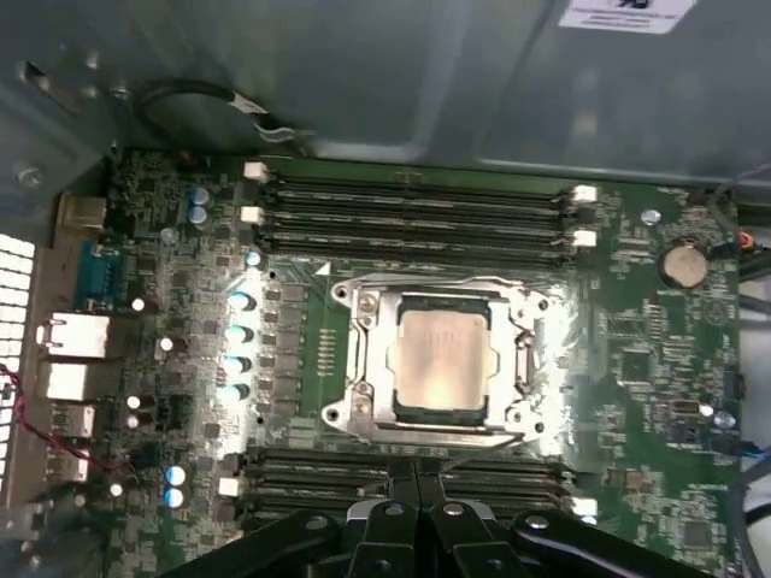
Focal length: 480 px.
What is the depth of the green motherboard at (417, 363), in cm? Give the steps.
Physical size ≈ 28.4 cm
Edge pixels: (124, 364), (735, 363)
Size in the image = √((735 − 124)² + (364 − 363)²) = 611 px
Depth = focal length × physical size ÷ size in the image = 480 × 28.4 ÷ 611 = 22.3 cm
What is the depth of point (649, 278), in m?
0.23
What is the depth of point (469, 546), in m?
0.10
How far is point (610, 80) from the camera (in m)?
0.15
